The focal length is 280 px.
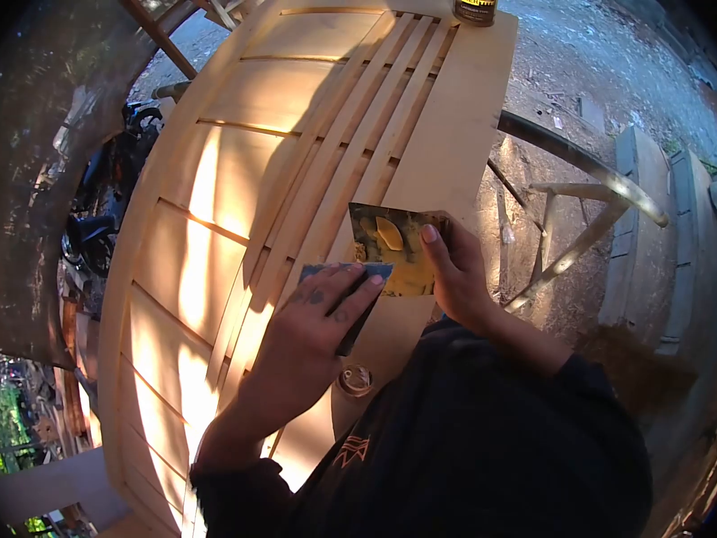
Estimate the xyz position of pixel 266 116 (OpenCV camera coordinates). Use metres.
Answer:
(-0.190, -0.322, 0.491)

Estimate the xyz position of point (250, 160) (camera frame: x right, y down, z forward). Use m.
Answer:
(-0.208, -0.213, 0.480)

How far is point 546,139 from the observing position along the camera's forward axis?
419 mm

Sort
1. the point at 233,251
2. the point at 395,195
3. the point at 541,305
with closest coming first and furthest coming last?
1. the point at 395,195
2. the point at 233,251
3. the point at 541,305

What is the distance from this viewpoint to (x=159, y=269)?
1.658ft

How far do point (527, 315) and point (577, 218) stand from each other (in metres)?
0.681

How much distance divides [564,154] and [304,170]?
53.0cm

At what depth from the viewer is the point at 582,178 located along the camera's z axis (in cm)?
121.0

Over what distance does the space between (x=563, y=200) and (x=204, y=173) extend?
5.553 ft

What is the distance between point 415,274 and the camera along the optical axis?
0.285 m

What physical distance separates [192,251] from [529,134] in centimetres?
72.3

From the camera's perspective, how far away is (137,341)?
50.4cm

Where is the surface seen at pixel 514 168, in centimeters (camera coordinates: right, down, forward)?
(85.0, -55.2, 126.2)

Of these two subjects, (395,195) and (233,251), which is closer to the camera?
(395,195)

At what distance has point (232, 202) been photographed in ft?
1.566

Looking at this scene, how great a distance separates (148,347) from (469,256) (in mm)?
681

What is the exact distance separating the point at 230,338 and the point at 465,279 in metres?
0.409

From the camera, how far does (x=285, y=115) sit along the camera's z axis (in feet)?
1.584

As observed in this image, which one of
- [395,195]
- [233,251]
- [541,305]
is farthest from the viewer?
[541,305]

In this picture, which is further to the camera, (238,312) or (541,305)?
(541,305)

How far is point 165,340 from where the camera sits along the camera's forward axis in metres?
0.486

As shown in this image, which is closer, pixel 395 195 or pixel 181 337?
pixel 395 195

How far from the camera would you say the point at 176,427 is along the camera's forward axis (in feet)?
1.524
